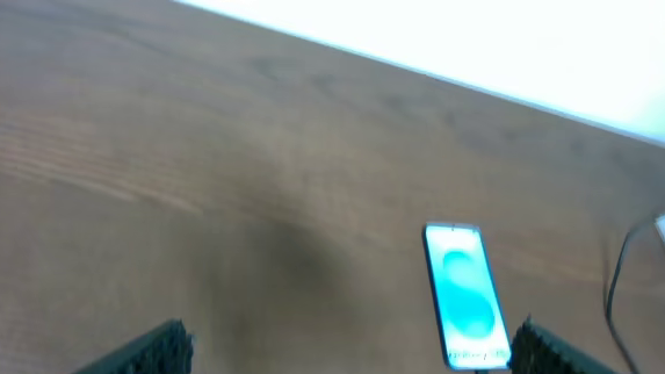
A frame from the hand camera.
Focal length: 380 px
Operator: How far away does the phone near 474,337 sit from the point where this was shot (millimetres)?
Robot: Its depth is about 377 mm.
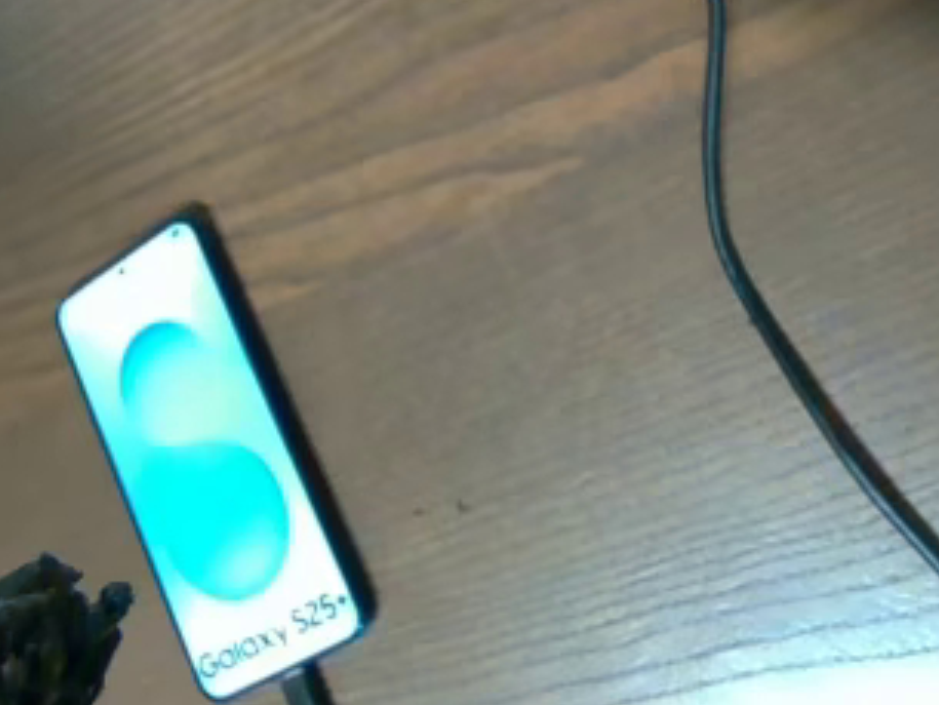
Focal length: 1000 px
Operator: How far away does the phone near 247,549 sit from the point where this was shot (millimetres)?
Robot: Its depth is about 339 mm.
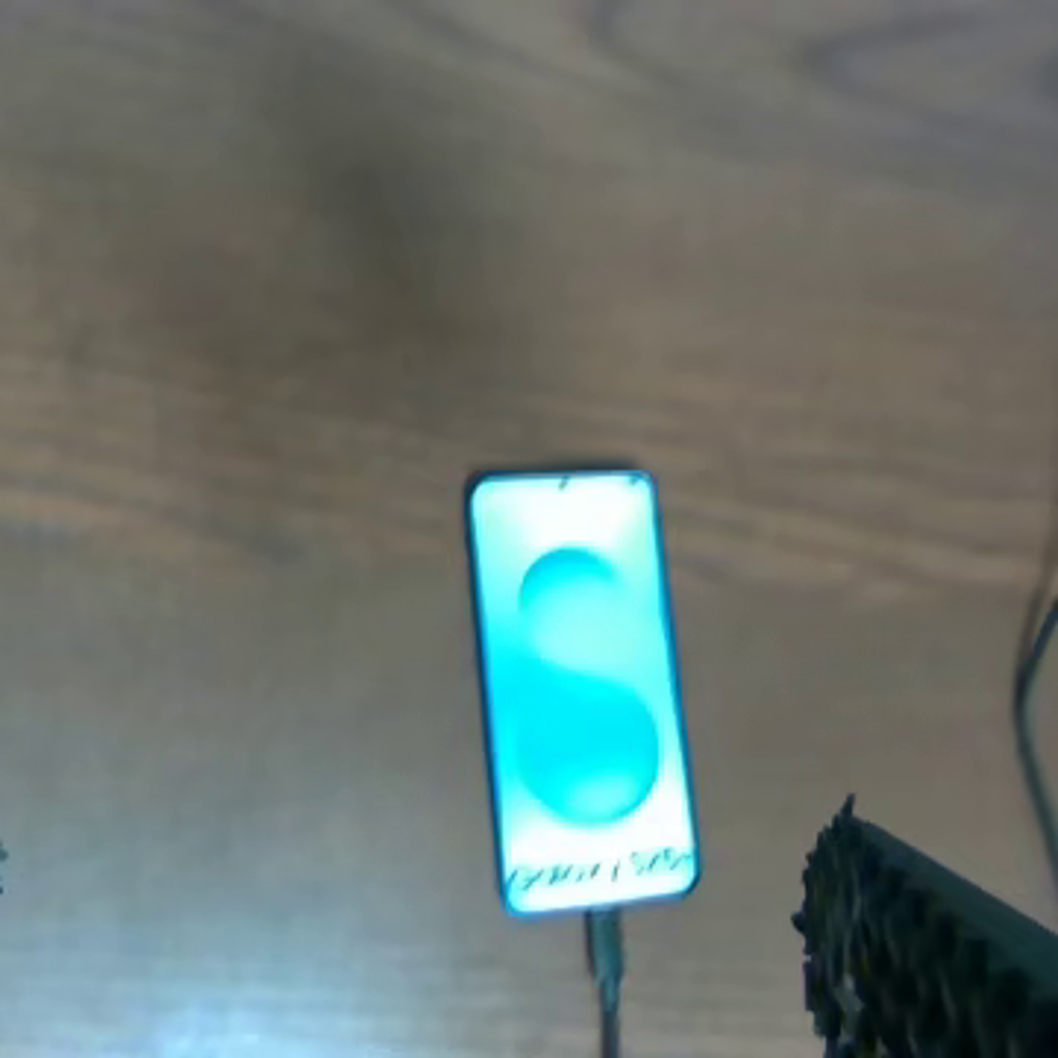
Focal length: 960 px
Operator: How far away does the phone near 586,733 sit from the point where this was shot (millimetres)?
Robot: Its depth is about 347 mm.
